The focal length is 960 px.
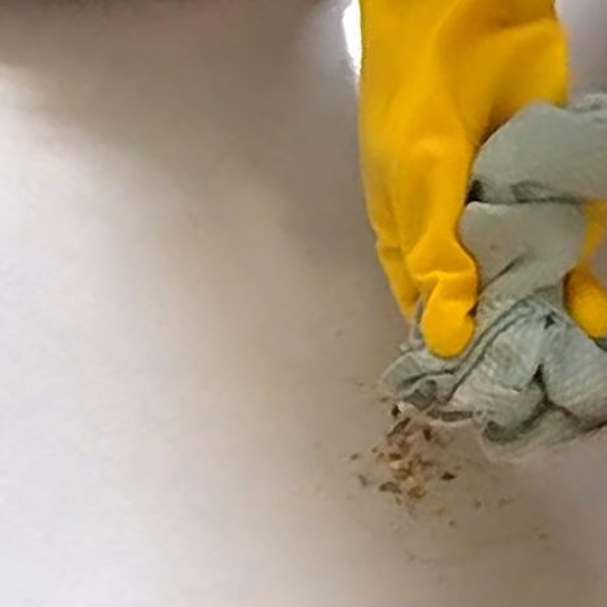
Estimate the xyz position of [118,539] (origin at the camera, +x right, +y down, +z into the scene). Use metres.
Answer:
(-0.084, 0.108, 0.443)

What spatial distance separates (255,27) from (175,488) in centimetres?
26.0

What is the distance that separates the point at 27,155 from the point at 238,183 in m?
0.109

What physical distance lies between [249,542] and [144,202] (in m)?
0.188

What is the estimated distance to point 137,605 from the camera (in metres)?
0.428

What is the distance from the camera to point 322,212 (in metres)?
0.503

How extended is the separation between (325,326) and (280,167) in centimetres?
9.4

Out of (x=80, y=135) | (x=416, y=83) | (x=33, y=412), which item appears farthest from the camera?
(x=80, y=135)

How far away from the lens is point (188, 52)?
1.809 ft

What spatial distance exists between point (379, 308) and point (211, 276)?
0.286 ft

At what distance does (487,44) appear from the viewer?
0.334 metres

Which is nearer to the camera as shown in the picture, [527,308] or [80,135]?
[527,308]

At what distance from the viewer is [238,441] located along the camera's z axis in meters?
0.456

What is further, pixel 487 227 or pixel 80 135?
pixel 80 135

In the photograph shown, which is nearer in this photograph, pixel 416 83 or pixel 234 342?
pixel 416 83

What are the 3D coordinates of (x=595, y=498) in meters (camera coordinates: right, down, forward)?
(0.135, 0.090, 0.423)

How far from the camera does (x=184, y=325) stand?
0.485 meters

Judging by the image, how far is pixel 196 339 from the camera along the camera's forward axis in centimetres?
48.1

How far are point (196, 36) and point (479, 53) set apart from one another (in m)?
0.259

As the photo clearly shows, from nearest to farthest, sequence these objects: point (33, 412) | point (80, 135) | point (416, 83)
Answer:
point (416, 83), point (33, 412), point (80, 135)

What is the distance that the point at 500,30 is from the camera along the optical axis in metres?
0.339

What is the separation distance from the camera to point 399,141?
1.075 feet

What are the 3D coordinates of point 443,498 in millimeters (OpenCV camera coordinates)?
(65, 91, 434)
